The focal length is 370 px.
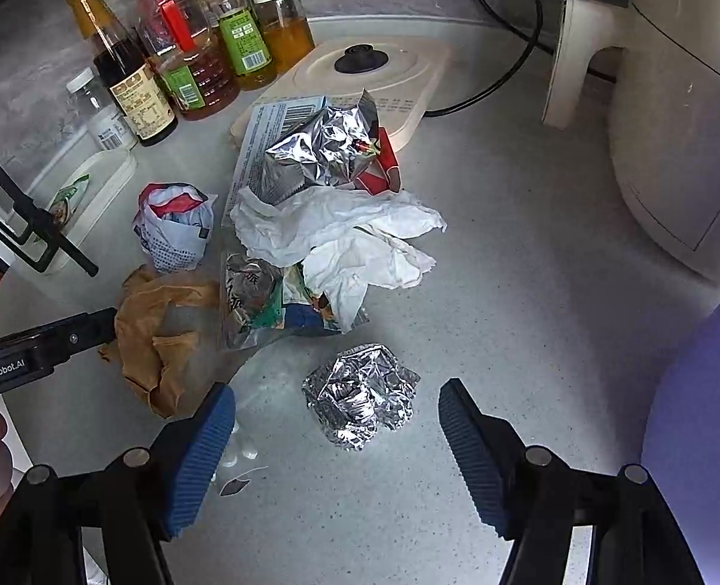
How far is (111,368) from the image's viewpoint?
0.222m

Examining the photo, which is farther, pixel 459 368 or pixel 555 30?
pixel 555 30

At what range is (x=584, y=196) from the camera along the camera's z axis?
0.743ft

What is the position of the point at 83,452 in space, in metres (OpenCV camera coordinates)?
(-0.196, 0.117, 0.189)

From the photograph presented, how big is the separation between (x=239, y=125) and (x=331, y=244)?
215mm

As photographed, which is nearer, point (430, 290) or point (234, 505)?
point (234, 505)

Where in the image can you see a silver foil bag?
[318,148]

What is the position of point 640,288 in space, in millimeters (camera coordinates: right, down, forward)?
(179, -2, 183)

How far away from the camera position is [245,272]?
18.8cm

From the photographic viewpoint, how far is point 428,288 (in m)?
0.213

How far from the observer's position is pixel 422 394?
18.1 centimetres

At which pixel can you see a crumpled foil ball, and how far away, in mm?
(361, 403), 150 mm

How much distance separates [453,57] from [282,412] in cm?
38.8

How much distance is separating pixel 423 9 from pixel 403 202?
328 mm

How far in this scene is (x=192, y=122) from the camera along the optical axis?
0.392 m

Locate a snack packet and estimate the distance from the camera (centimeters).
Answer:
[270,297], 16.6 centimeters

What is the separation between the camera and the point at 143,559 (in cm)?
4.1

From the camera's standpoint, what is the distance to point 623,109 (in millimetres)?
186

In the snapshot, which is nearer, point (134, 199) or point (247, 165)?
point (247, 165)

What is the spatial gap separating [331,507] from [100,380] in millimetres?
194

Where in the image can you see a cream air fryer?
[694,88]
